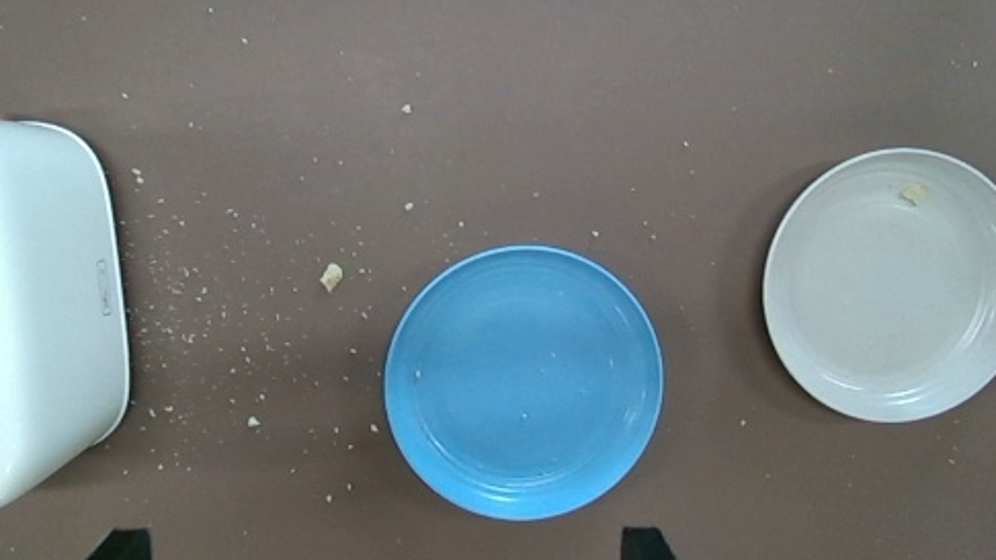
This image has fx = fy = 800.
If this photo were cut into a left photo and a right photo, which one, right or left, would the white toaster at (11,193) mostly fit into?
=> left
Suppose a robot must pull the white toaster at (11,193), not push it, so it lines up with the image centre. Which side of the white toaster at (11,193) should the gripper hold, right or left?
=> right
